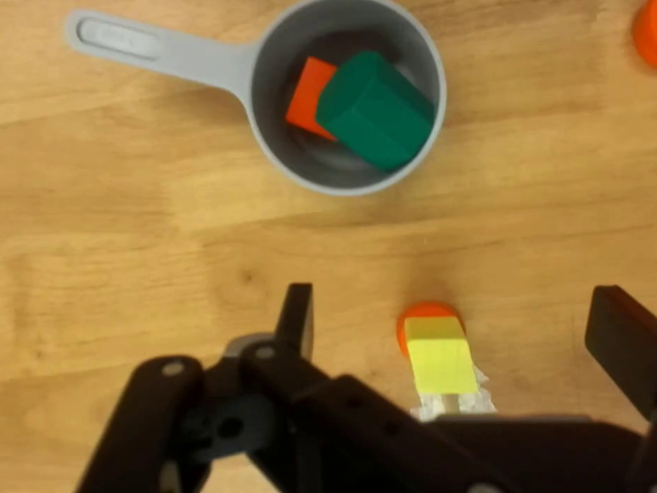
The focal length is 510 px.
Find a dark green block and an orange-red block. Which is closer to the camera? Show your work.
Dark green block: pixel (376, 109), depth: about 20.8 cm
Orange-red block: pixel (310, 95), depth: about 24.2 cm
Comparison: 20.8 < 24.2
Closer: dark green block
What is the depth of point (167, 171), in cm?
29.2
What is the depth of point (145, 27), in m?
0.223
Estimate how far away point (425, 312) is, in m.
0.277
